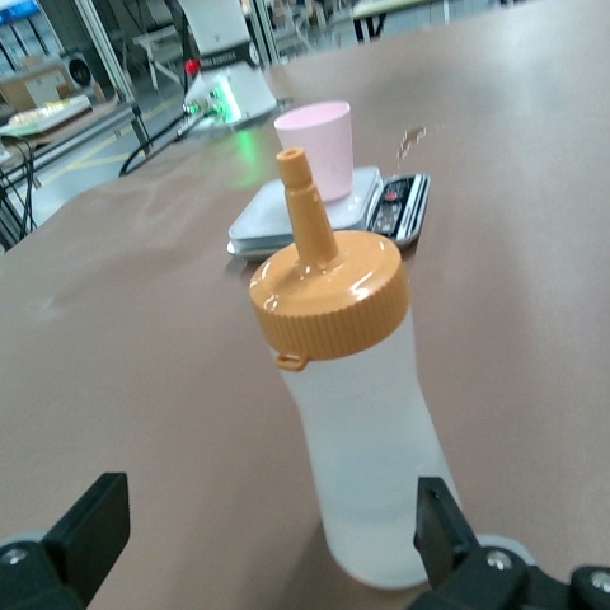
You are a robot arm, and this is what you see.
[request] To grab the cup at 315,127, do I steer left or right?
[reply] The answer is right.
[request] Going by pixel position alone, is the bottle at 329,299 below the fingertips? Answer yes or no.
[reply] No.
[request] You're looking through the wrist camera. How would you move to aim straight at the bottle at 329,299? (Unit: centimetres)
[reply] 1.7 centimeters to the right and 6.4 centimeters up, then it's aligned.
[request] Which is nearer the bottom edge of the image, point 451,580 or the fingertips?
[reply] Point 451,580 is nearer the bottom of the image than the fingertips.
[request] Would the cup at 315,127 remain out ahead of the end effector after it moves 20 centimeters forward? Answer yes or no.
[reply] Yes
